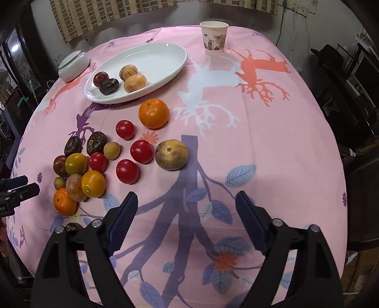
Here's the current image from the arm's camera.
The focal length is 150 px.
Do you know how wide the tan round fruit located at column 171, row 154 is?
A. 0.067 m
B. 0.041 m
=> B. 0.041 m
